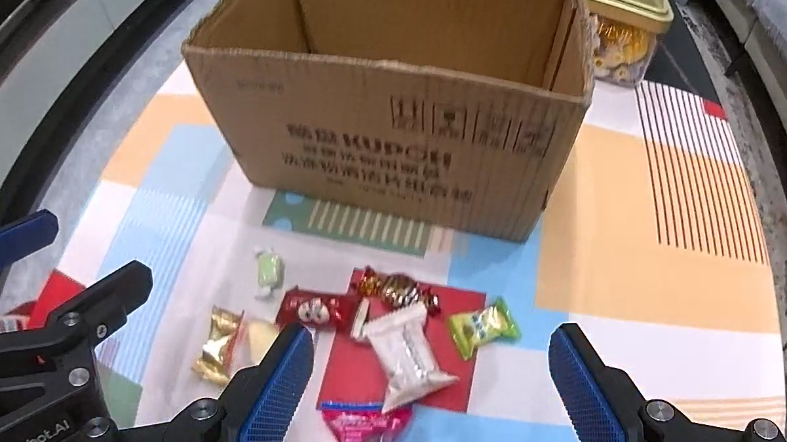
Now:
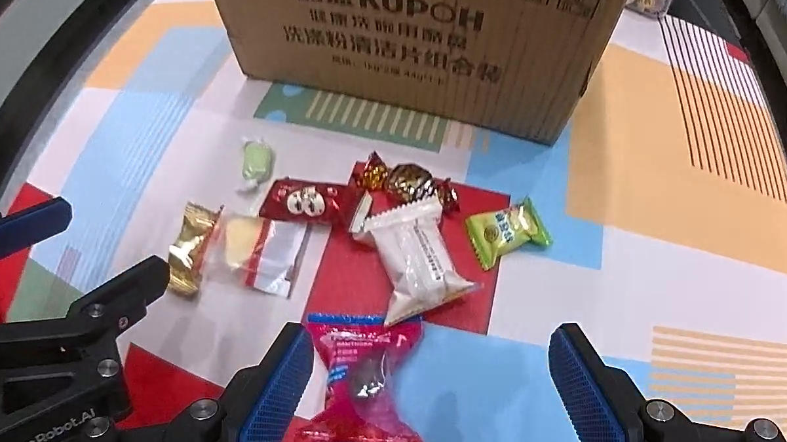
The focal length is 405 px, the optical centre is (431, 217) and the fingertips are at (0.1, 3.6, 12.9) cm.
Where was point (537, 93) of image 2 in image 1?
[504, 209]
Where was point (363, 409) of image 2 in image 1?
out of view
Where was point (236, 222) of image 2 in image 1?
[257, 325]
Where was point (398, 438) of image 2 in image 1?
out of view
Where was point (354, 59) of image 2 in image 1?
[345, 181]
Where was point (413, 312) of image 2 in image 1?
[405, 401]
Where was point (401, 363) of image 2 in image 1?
[396, 441]
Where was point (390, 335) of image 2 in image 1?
[387, 419]
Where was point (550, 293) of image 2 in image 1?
[522, 376]
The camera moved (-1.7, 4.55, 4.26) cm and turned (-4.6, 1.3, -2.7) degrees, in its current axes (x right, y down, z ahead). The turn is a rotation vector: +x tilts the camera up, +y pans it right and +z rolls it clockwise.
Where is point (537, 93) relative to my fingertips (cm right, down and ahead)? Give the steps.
Same point in image 1: (504, 209)
Lens distortion: too large to triangulate
Estimated depth ≈ 21.3 cm
Right of the camera ≈ 5.9 cm
Down from the camera ≈ -6.9 cm
Offset = (right, down, depth) - fingertips = (5.9, -6.9, 21.3) - (0.1, 3.6, 12.9) = (5.8, -10.5, 8.4) cm
Would closing now pinch that exact spot? no
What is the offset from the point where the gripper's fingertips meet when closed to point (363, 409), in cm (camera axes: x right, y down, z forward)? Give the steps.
Same point in image 1: out of view, so can't triangulate
Estimated depth ≈ 15.6 cm
Right of the camera ≈ -2.9 cm
Down from the camera ≈ 8.1 cm
Offset = (right, down, depth) - fingertips = (-2.9, 8.1, 15.6) - (0.1, 3.6, 12.9) = (-3.0, 4.5, 2.7) cm
Would closing now pinch that exact spot? no
